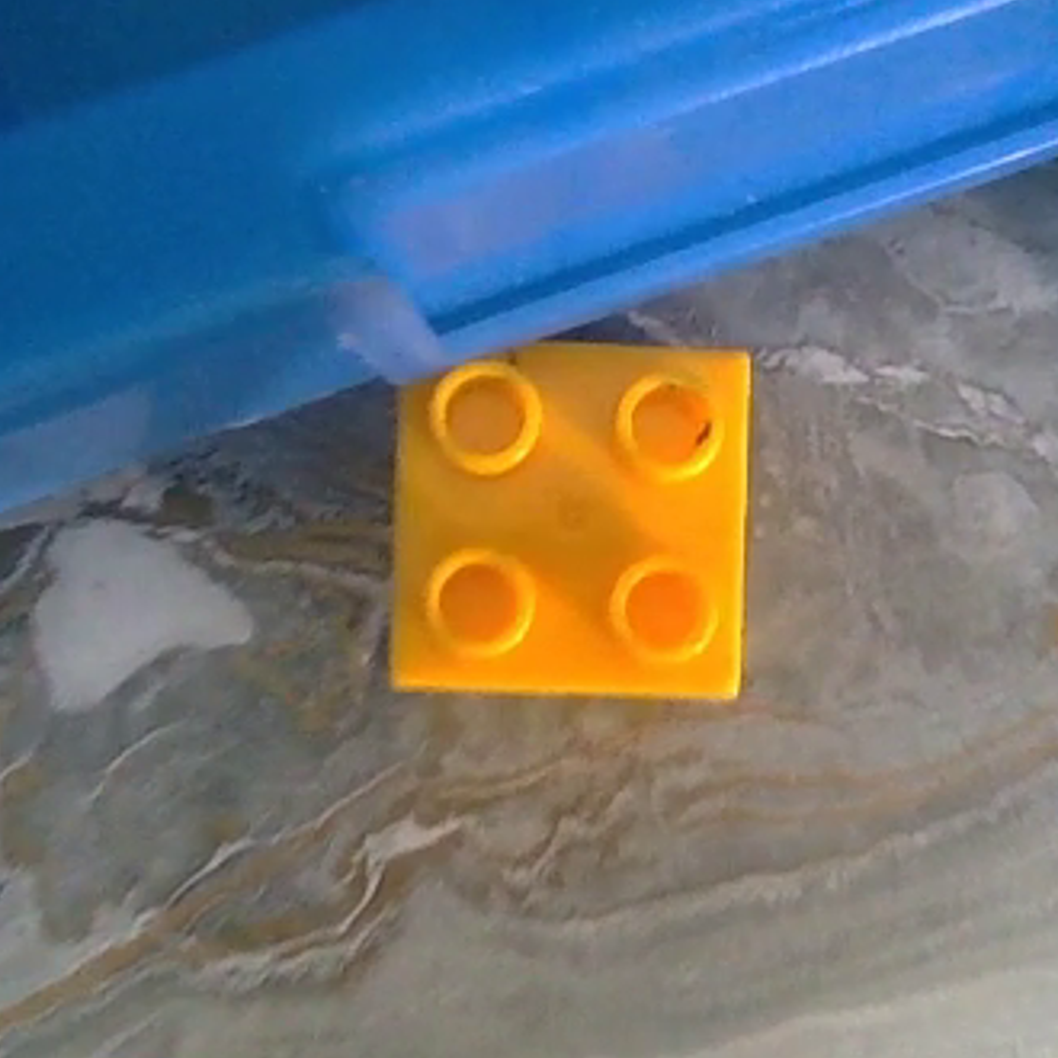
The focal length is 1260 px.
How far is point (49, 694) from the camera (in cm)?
12.9
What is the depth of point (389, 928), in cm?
13.1
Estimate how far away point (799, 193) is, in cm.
10.9
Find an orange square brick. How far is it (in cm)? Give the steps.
Location: (569, 517)
Edge pixels: (391, 515), (750, 525)
Apparent size = √((750 - 391)² + (525 - 515)²) = 359 px
True size ≈ 3.2 cm
Distance from the camera = focal length · true size / apparent size = 1260 · 3.2 / 359 = 11.2 cm
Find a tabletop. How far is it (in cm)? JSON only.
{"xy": [601, 957], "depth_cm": 13.3}
